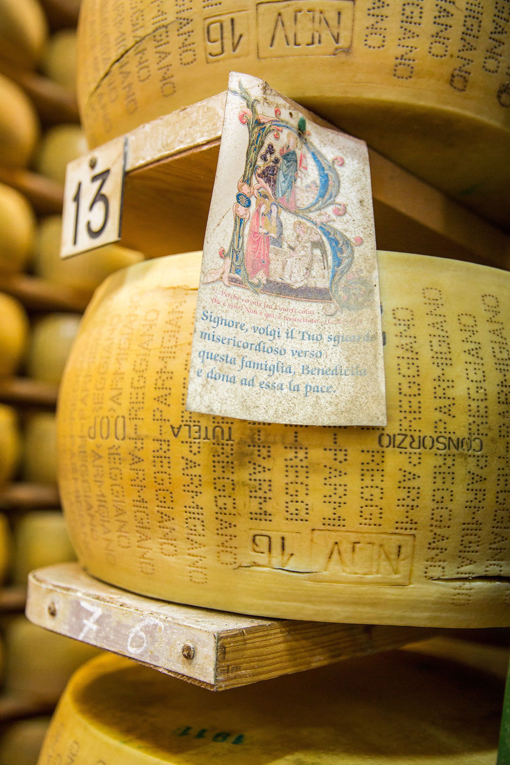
Prompt: How far into the scene is the cheese wheel at [80, 265], counting from the camera in m? Just the number.
Response: 2.57

